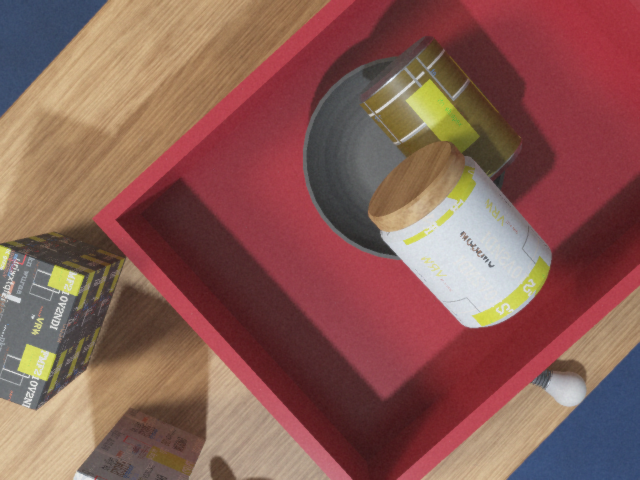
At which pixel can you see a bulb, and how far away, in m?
(562, 386), 0.961 m

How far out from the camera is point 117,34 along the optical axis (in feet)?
3.19

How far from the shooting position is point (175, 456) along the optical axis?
35.71 inches

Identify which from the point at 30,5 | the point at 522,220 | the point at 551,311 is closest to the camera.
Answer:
the point at 522,220

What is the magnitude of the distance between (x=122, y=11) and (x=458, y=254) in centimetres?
35.8

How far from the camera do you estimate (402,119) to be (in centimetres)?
86.9

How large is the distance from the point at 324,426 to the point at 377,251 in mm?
144

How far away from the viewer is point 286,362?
984mm

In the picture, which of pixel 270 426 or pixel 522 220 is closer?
pixel 522 220

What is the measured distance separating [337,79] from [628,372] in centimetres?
96.3

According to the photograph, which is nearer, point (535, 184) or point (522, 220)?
point (522, 220)

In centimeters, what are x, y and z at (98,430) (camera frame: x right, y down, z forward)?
(-18.3, 15.8, 99.2)

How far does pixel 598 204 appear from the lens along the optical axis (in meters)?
0.97

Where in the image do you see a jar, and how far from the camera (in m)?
(460,235), 0.806 m

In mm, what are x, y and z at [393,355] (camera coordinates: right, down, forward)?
(60, 95, 983)

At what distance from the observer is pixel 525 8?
966 millimetres

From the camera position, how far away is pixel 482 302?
829 mm

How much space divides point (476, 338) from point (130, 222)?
297 mm

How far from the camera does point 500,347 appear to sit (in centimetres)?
97.0
